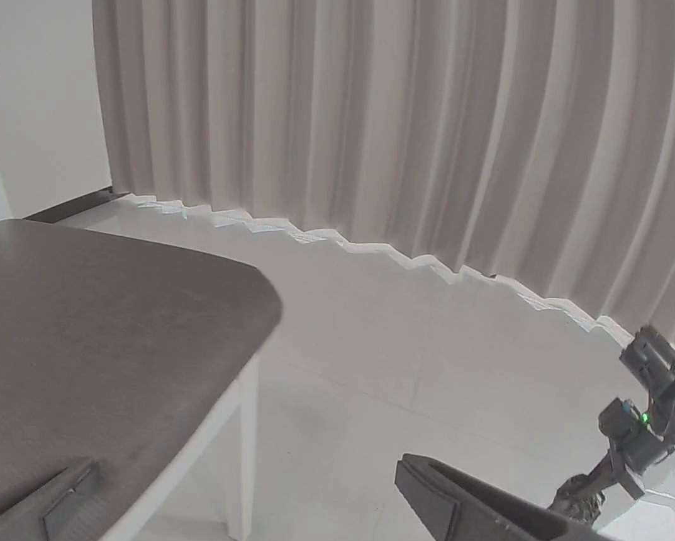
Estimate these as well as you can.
Prompt: What's the camera depth reading for the spot at pixel (190, 12)?
Response: around 108.9 cm

Prompt: farther from camera: the spot at pixel (19, 107) or the spot at pixel (336, 511)?
Response: the spot at pixel (19, 107)

Prompt: Between the spot at pixel (518, 468) and the spot at pixel (85, 82), what's closest to the camera?
Response: the spot at pixel (518, 468)

Prompt: What's the distance to the spot at pixel (233, 32) from the camera position?
Response: around 112.7 cm

Prompt: In three-dimensional space, how far apart are the spot at pixel (233, 32) and the spot at pixel (73, 118)?
Response: around 93.0 cm

